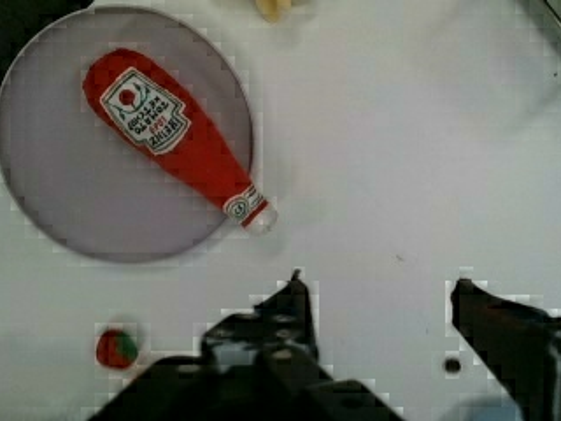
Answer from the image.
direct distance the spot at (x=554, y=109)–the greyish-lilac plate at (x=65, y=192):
478mm
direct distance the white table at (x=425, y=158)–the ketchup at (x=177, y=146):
236mm
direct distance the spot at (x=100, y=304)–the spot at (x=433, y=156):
350mm
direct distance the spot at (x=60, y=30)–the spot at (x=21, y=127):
98mm
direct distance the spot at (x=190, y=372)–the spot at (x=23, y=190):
477mm
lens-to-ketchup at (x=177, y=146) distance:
466mm
